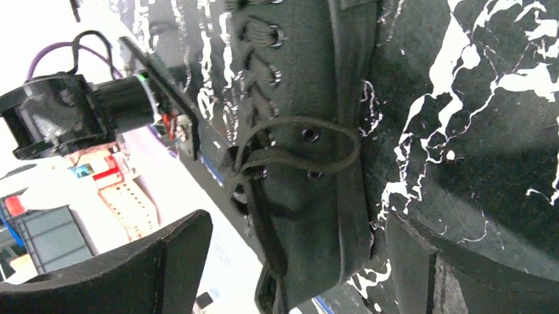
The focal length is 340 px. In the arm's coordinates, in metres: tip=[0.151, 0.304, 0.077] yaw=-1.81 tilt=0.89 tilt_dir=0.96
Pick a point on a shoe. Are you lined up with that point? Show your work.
Shoe: pixel (303, 41)
Going straight down, the gripper lands at: (389, 165)
Offset right in the image ≈ -0.020 m
Offset up in the image ≈ 0.067 m
Image right, in the arm's axes = (cos(yaw), sin(yaw)) = (cos(-1.81), sin(-1.81)) = (-0.237, -0.972)
Image up, in the arm's axes = (-sin(yaw), cos(yaw)) = (0.972, -0.237)
Move = offset right · image right + offset up · image up = -0.020 · (-0.237, -0.972) + 0.067 · (0.972, -0.237) = (0.070, 0.004) m
New position = tip + move = (0.151, 0.304) + (0.070, 0.004) = (0.221, 0.308) m
Length of the move = √(0.070² + 0.004²) = 0.070 m
Lined up (within 0.02 m)? 0.070 ≥ 0.02, so no
